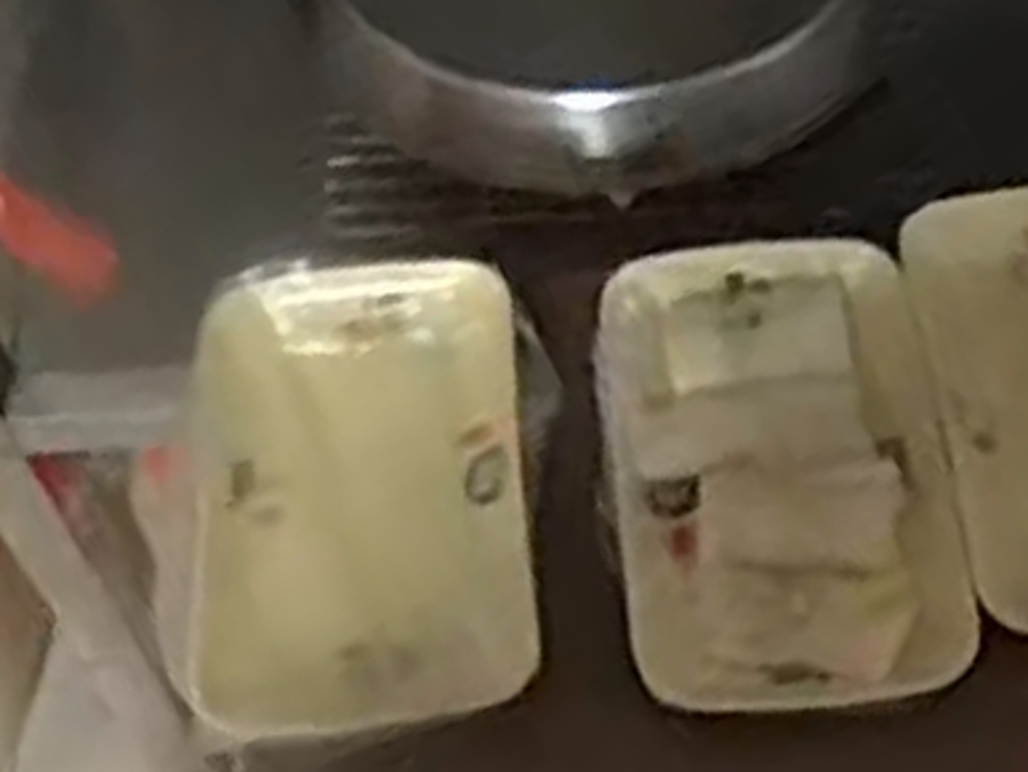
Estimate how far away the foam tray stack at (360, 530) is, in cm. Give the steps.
Edge pixels: (366, 262), (366, 732)
Actual span: about 17.4 cm
Span in pixels = 732 - 262 = 470 px
Focal length: about 1820 px
Distance = focal length * actual span / span in pixels = 1820 * 17.4 / 470 = 67.4 cm
